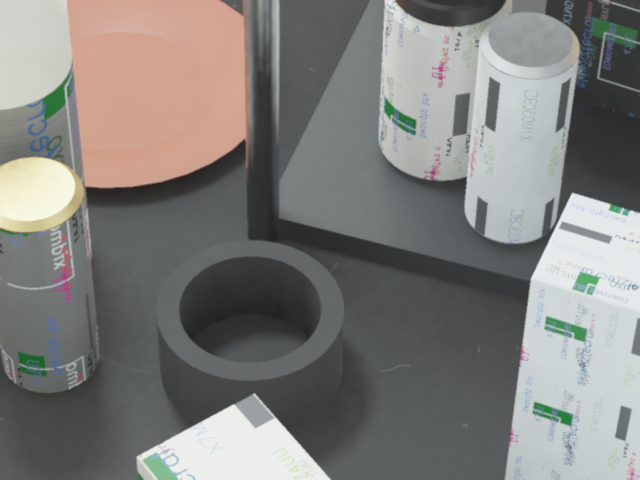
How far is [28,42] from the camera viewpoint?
3.315 feet

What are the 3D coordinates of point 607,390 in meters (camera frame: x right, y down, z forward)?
(0.136, 0.071, 0.955)

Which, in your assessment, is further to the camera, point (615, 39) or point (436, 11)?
point (615, 39)

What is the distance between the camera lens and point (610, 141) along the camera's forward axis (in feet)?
3.990

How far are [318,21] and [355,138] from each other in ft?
0.429

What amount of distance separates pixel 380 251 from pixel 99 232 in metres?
0.165

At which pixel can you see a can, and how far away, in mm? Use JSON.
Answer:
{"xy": [45, 278], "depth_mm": 1027}

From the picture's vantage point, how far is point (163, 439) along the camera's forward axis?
3.533ft

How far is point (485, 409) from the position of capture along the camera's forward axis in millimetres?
1094

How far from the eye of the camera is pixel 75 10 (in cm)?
130.3

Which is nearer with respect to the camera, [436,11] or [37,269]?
[37,269]

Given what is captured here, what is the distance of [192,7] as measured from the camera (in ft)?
4.279

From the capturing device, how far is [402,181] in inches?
46.86

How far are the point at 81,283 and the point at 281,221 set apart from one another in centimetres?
16.2

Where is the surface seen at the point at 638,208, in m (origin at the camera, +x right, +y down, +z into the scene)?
(0.185, -0.018, 1.177)

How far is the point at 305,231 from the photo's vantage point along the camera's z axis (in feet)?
3.834

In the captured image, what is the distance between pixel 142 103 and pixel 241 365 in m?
0.261

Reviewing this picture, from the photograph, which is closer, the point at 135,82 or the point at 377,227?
the point at 377,227
